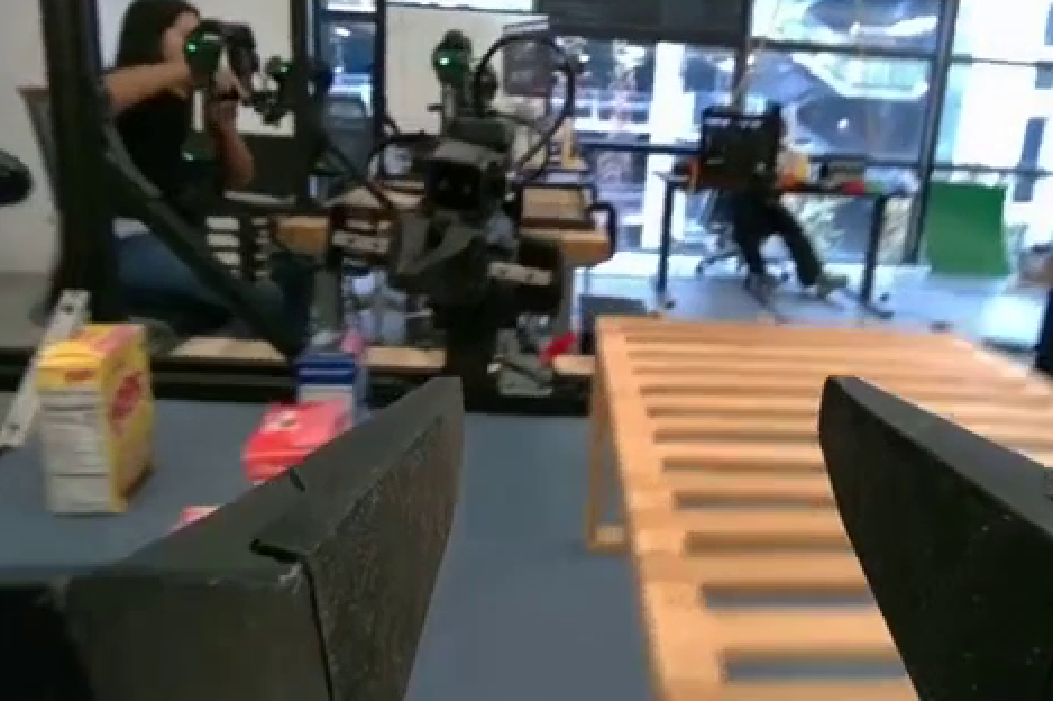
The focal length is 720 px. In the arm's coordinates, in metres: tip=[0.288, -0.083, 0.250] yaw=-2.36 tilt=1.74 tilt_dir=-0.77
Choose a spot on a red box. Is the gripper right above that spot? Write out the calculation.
Red box: at (297, 428)
Where the gripper would land: below the picture
Error right in the picture ≈ -0.161 m
Error up in the picture ≈ 0.275 m
Picture right, in the arm's axes = (cos(yaw), sin(yaw)) = (cos(-2.36), sin(-2.36)) = (-0.710, -0.704)
Picture up, in the arm's axes = (-sin(yaw), cos(yaw)) = (0.704, -0.710)
Move = error right × picture right + error up × picture up = -0.161 × (-0.710, -0.704) + 0.275 × (0.704, -0.710) = (0.308, -0.082) m
Target = tip + move = (0.288, -0.083) + (0.308, -0.082) = (0.596, -0.165) m
Distance to move = √(0.308² + (-0.082)²) = 0.319 m
Lined up (within 0.02 m)? 0.319 ≥ 0.02, so no
